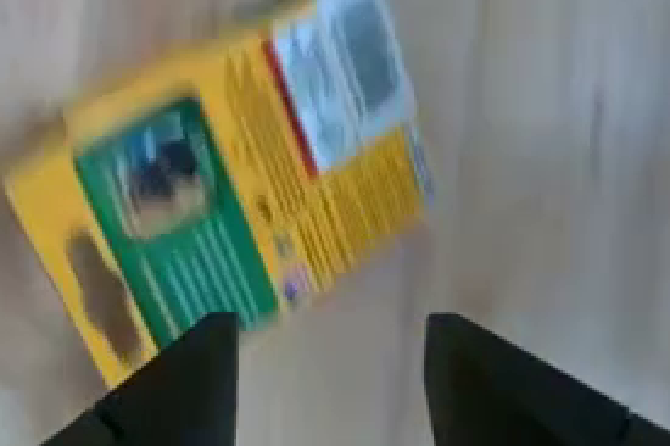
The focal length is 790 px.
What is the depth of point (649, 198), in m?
0.331
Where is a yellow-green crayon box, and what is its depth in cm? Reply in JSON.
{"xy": [220, 205], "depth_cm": 18.4}
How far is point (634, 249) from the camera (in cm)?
32.9
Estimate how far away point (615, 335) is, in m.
0.328
